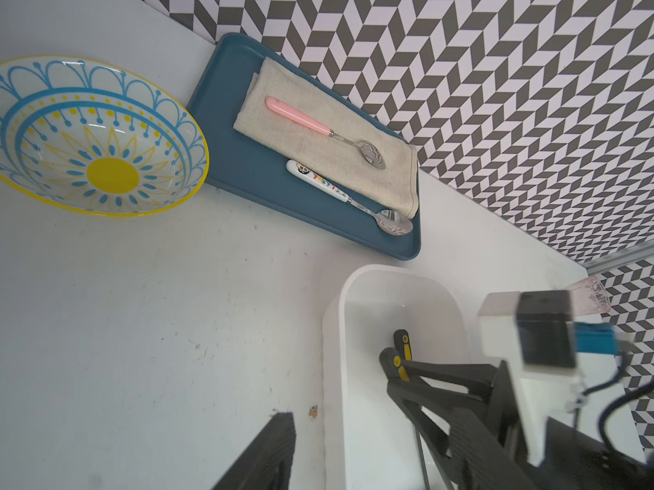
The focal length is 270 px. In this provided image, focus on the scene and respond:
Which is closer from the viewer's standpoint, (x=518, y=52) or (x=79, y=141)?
(x=79, y=141)

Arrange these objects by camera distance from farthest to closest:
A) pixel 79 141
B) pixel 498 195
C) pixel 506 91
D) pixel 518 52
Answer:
pixel 498 195
pixel 506 91
pixel 518 52
pixel 79 141

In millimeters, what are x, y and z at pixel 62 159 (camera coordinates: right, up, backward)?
(-212, 64, -245)

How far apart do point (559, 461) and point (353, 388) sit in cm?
17.9

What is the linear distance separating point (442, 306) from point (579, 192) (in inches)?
19.01

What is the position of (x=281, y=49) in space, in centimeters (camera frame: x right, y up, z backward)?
(-5.8, 24.3, -38.0)

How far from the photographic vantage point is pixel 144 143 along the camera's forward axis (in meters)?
0.272

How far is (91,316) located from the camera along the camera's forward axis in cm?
22.1

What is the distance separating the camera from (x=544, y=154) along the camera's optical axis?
47.3cm

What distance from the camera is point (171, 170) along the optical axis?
27.0 cm

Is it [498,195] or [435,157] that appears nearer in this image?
[435,157]

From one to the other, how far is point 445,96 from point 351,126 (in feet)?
0.489

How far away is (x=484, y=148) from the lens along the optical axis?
477mm

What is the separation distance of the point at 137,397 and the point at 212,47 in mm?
385

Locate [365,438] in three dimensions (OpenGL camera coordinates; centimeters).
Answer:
(4.0, -18.6, -27.2)

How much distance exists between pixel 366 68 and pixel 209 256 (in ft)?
1.037

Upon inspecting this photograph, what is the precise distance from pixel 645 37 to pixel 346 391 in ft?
1.781

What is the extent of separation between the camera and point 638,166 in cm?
47.1

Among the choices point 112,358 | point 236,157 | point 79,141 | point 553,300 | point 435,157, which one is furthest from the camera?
point 435,157

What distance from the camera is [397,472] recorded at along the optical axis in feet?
0.894

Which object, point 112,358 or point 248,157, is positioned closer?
point 112,358

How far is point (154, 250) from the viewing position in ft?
0.845

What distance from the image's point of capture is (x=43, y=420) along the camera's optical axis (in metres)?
0.191
